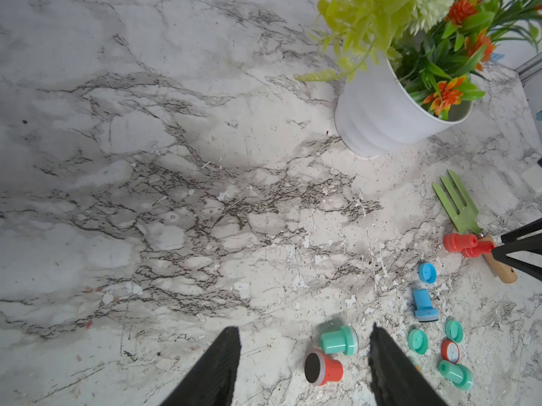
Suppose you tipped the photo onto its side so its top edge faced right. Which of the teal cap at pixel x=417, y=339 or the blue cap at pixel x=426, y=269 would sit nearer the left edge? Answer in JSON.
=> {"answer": "the teal cap"}
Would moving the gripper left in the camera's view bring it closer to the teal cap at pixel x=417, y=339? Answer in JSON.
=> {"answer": "no"}
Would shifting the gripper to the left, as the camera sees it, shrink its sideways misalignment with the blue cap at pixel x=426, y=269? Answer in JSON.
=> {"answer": "no"}
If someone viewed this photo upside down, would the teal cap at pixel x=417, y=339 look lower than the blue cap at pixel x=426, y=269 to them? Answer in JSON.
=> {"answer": "no"}
